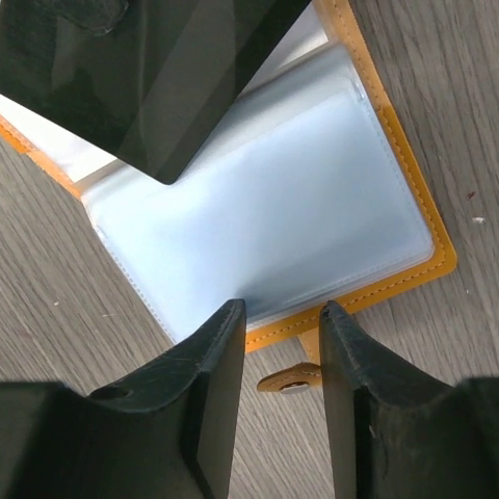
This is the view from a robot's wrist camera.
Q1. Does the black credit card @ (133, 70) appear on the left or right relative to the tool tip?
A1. left

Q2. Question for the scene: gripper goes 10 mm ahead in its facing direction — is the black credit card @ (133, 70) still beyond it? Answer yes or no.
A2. yes

